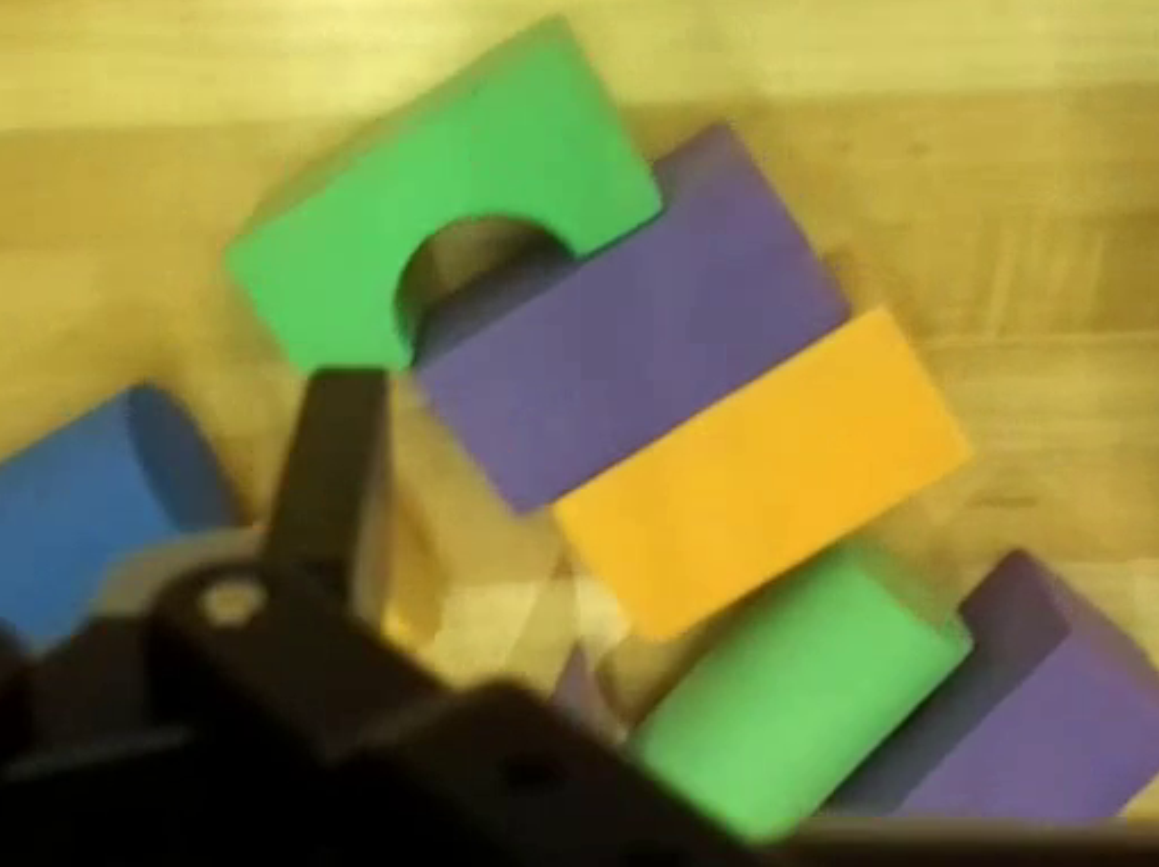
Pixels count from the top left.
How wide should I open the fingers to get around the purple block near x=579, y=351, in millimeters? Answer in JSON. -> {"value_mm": 36}
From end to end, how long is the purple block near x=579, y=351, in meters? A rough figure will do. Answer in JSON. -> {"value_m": 0.08}
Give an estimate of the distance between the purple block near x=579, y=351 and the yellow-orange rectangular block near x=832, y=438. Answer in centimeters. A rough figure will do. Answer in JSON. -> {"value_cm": 5}
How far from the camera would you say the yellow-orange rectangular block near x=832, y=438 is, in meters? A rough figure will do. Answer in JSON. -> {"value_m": 0.32}
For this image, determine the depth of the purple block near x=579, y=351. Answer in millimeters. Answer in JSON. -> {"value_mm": 311}
